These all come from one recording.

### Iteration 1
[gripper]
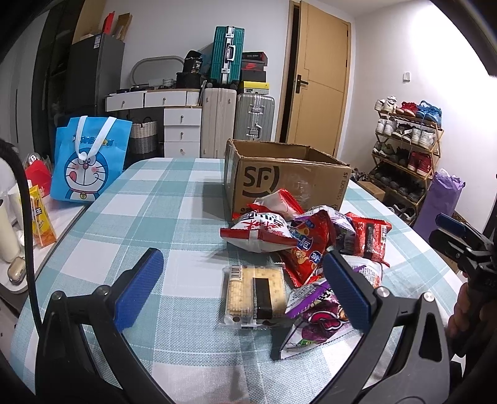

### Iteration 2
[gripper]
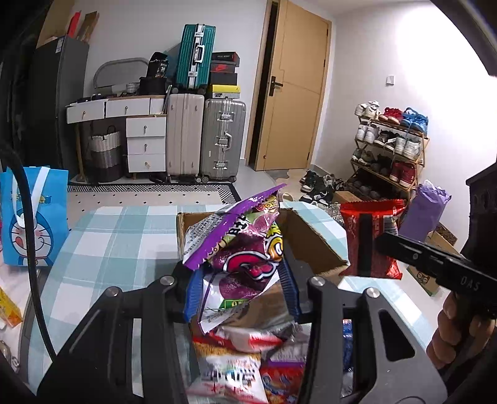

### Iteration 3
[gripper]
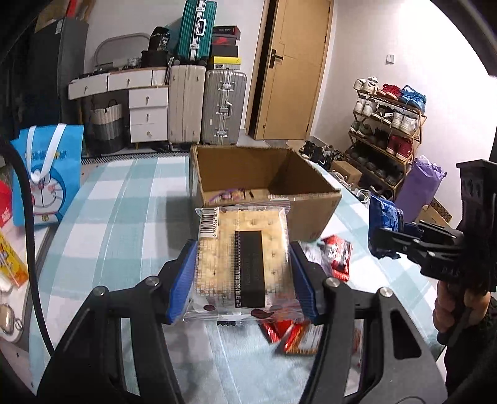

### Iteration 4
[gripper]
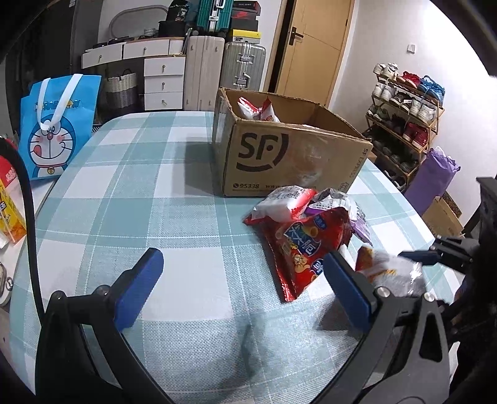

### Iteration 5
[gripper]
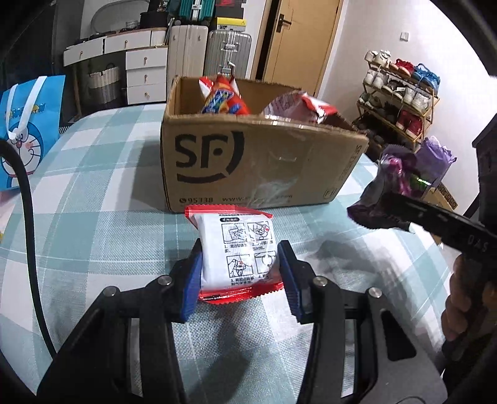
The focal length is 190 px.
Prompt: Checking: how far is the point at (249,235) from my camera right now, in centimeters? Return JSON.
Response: {"value_cm": 12}

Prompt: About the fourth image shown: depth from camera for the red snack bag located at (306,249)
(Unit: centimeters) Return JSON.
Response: {"value_cm": 17}

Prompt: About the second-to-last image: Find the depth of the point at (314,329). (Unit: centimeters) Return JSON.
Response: {"value_cm": 14}

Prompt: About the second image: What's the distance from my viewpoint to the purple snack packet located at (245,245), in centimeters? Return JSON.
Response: {"value_cm": 10}

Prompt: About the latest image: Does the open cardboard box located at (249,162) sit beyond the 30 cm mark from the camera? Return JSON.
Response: {"value": false}

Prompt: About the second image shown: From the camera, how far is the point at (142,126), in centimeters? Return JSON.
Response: {"value_cm": 152}

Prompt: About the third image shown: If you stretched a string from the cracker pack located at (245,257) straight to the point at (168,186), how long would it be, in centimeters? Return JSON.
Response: {"value_cm": 36}

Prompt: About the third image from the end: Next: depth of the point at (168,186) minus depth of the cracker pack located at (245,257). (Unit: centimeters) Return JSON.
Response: {"value_cm": 31}

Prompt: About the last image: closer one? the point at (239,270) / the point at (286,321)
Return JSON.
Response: {"value": "point at (239,270)"}

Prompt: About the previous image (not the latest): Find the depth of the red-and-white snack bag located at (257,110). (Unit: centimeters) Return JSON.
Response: {"value_cm": 28}

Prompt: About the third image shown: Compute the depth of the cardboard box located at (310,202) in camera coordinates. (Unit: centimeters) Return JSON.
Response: {"value_cm": 25}

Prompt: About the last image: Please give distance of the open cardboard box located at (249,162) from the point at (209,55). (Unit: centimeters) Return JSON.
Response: {"value_cm": 171}

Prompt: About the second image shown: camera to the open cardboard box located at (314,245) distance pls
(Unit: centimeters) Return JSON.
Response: {"value_cm": 33}

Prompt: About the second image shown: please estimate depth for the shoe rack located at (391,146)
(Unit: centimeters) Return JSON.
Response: {"value_cm": 130}

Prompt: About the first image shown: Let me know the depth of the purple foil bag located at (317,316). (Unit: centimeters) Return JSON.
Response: {"value_cm": 13}

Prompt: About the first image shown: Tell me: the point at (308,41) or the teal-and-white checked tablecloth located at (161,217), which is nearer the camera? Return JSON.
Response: {"value": "teal-and-white checked tablecloth located at (161,217)"}

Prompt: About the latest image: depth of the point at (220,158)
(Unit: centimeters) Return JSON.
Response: {"value_cm": 14}

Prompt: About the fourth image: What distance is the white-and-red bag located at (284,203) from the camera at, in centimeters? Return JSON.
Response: {"value_cm": 20}

